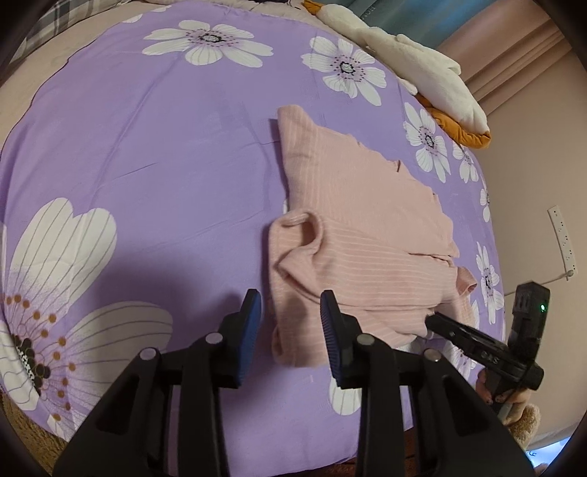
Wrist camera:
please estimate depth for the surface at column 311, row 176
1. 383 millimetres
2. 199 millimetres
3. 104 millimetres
2

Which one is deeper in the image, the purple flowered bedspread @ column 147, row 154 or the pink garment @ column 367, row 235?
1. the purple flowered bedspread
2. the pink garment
2

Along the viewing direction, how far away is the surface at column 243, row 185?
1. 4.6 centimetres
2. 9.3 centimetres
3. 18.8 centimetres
3

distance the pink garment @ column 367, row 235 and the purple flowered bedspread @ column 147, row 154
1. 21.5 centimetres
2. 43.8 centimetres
1

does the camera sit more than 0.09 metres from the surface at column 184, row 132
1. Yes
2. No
1

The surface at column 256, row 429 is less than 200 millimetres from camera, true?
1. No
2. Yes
2

